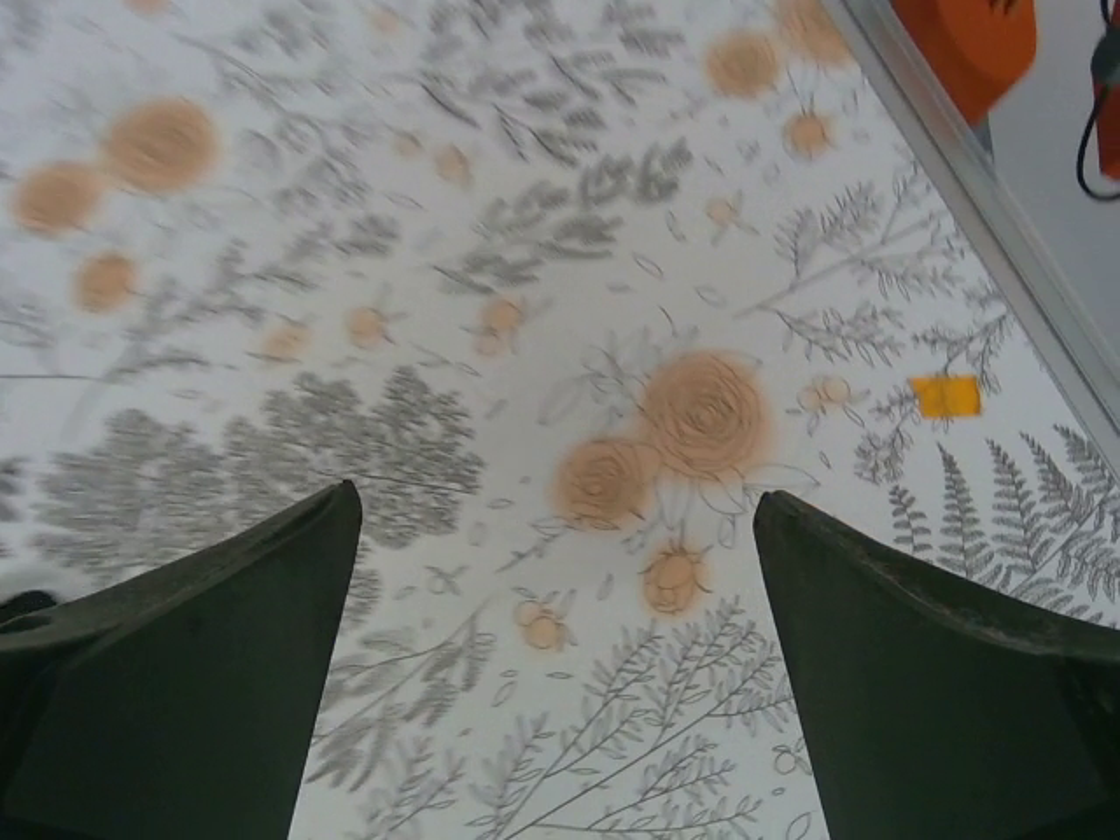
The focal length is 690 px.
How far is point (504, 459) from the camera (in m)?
0.23
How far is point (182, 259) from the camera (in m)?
0.24
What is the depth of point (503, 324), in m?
0.24
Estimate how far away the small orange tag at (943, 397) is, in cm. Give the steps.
Real size ≈ 2.4 cm
Endpoints: (916, 397), (980, 397)
Apparent size = 980 − 916 = 64 px
Depth = focal length × real size ÷ apparent size = 690 × 2.4 ÷ 64 = 25.9 cm
